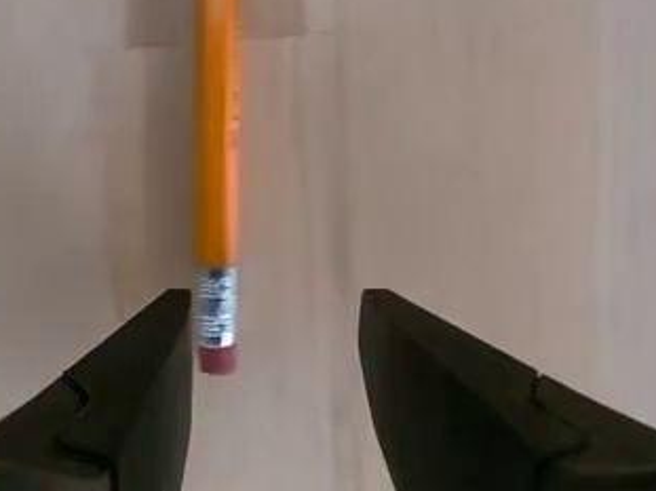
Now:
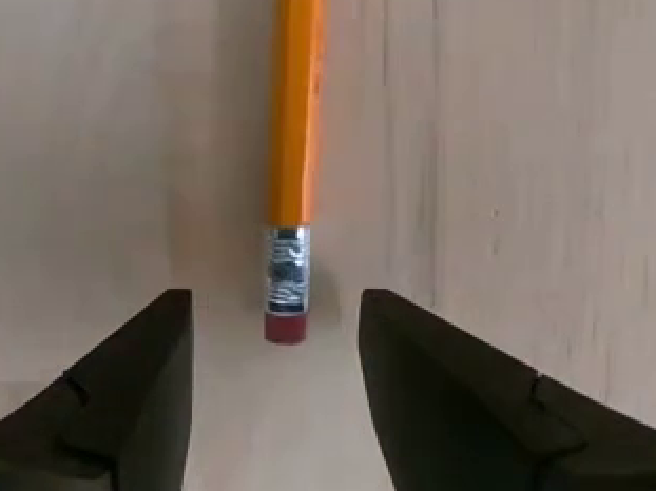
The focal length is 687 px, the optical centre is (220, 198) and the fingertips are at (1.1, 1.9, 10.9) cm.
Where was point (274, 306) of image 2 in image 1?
[208, 339]
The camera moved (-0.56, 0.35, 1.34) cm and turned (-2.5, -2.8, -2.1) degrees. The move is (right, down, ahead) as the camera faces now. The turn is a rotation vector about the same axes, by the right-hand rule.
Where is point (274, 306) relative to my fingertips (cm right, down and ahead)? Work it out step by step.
Match in image 1: (208, 339)
Lens distortion: small
Without the rotation = (208, 339) rotated by (2.5, 2.8, 2.1) degrees = (237, 308)
Shift in x = 237 - 274 = -37 px
Pixels from centre = 237 - 220 = 17 px
Depth = (focal length × move right - pixels from centre × move ahead) / shift = (687 × (-0.56) - 17 × 1.34) / (-37) = (-384.72 - 22.78) / (-37) = -407.5 / (-37) = 11.0 cm
Right of the camera = (x - centre x) × depth / focal length = (274 - 220) × 11.0 / 687 = 0.9 cm
Down from the camera = (y - centre y) × depth / focal length = (306 - 198) × 11.0 / 687 = 1.7 cm
From the fingertips = (right, down, depth) - fingertips = (0.9, 1.7, 11.0) - (1.1, 1.9, 10.9) = (-0.2, -0.2, 0.1) cm
If I closed now, would that point be between the fingertips? yes
